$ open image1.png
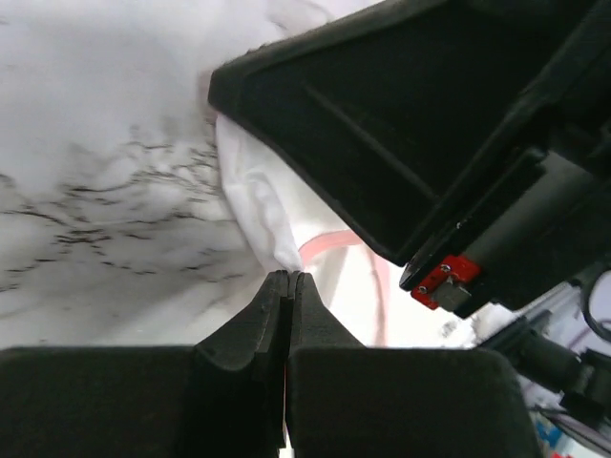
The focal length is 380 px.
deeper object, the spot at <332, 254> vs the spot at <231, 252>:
The spot at <332, 254>.
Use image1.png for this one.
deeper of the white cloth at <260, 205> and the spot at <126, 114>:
The white cloth at <260, 205>.
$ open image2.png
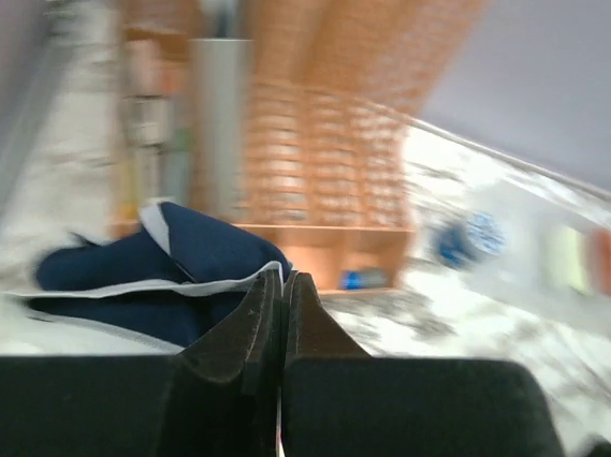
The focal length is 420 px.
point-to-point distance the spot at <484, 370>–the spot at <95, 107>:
550 mm.
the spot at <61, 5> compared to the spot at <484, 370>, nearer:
The spot at <484, 370>.
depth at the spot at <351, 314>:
527 mm.
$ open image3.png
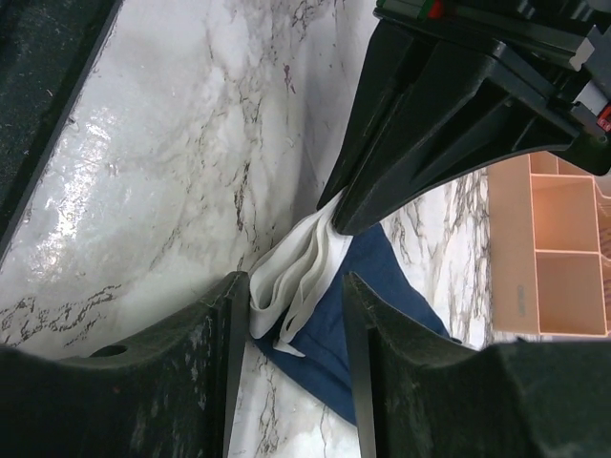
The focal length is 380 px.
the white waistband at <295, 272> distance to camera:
153 mm.
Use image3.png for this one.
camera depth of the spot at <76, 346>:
110 mm.
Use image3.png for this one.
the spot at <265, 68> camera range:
177 mm.
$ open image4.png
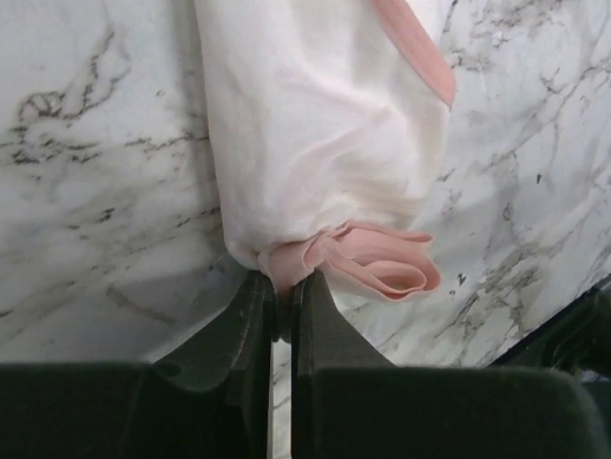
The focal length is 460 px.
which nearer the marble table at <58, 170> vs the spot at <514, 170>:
The marble table at <58, 170>.
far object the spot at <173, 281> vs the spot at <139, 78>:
The spot at <173, 281>.
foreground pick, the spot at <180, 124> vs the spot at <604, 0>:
The spot at <180, 124>.
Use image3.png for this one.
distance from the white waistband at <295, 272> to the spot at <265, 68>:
98 mm.
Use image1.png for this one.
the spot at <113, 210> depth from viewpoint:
121 mm.
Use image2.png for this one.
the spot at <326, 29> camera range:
522 mm.
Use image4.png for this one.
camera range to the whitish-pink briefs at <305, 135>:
124 mm.
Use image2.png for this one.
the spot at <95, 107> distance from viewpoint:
493 mm.
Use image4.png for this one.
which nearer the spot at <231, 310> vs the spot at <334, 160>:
The spot at <231, 310>.
